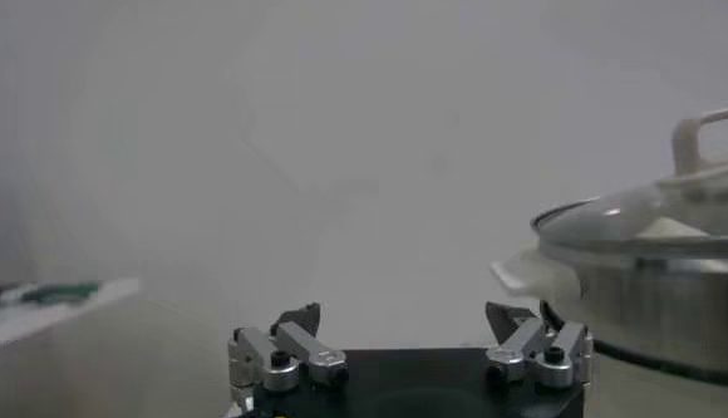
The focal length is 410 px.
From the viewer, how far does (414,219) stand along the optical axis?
25.16 inches

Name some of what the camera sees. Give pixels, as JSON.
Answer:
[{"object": "cover", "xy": [662, 216]}]

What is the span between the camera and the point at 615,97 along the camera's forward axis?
0.609 meters

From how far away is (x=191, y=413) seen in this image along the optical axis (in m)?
0.681

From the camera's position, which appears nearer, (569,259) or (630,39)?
(569,259)

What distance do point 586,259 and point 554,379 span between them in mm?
122

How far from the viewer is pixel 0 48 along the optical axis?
0.665 meters

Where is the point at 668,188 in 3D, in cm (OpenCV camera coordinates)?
(31.3, -2.1, 40.7)

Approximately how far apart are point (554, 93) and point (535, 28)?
0.102 meters

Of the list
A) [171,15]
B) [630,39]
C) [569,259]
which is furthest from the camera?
[171,15]

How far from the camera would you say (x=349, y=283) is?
652 mm

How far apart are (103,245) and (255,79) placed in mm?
358

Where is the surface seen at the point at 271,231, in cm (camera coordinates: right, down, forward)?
(-14.4, 3.6, 65.4)

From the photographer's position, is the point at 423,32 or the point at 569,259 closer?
the point at 569,259

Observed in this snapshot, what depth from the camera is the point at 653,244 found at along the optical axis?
0.668 ft

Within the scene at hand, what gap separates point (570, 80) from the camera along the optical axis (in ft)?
2.003

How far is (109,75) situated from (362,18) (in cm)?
40.1

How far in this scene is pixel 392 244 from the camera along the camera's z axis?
0.644 metres
